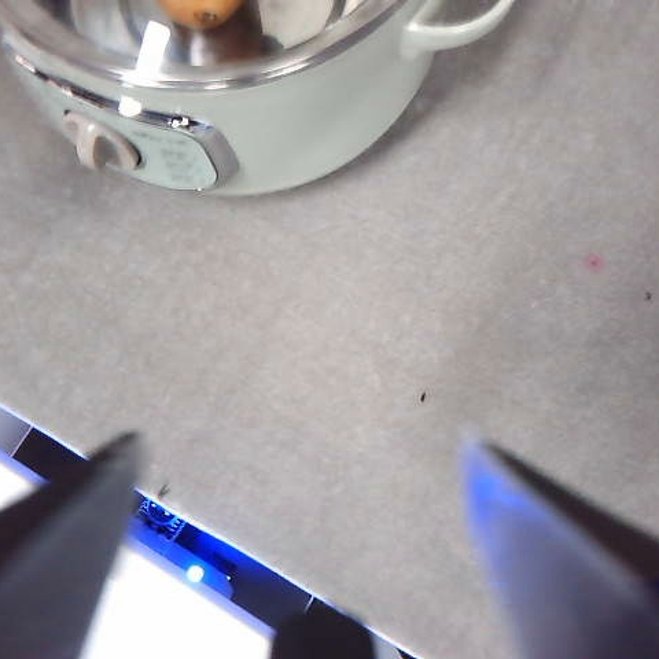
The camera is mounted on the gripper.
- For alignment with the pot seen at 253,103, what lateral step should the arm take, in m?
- The TCP must translate sideways to align with the pot seen at 253,103, by 0.027 m to the left.
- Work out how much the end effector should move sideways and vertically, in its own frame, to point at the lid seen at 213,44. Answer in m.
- In the end effector's frame, pointing the fingers straight at the lid seen at 213,44 calls for a shift of 0.056 m to the left and 0.094 m up.
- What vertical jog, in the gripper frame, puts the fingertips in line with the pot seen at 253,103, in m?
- For the arm to point straight at the pot seen at 253,103, its up/down shift in gripper coordinates is 0.065 m up.
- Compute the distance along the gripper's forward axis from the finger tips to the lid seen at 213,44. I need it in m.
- Along the gripper's pointing direction, the lid seen at 213,44 lies ahead of the fingertips by 0.272 m.
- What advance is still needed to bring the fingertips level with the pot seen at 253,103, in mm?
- Only counting the approach direction, the pot seen at 253,103 is forward of the fingertip plane by 180 mm.
